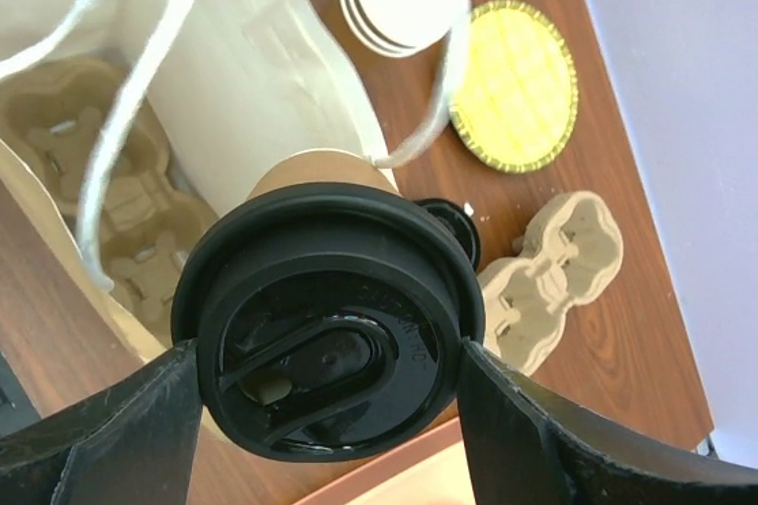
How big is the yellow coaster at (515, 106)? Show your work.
Physical span ≈ 18.0 cm
Opposite edges: (501, 169), (535, 8)
Span in pixels = √((535 − 501)² + (169 − 8)²) = 165 px
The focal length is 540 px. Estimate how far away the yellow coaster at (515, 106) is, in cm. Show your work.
Depth = focal length × physical span ÷ span in pixels = 540 × 18.0 ÷ 165 = 58.9 cm
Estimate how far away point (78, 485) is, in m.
0.07
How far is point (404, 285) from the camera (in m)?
0.13
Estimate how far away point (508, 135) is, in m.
0.57
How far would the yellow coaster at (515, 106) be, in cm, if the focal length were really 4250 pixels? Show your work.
Depth = focal length × physical span ÷ span in pixels = 4250 × 18.0 ÷ 165 = 463.6 cm
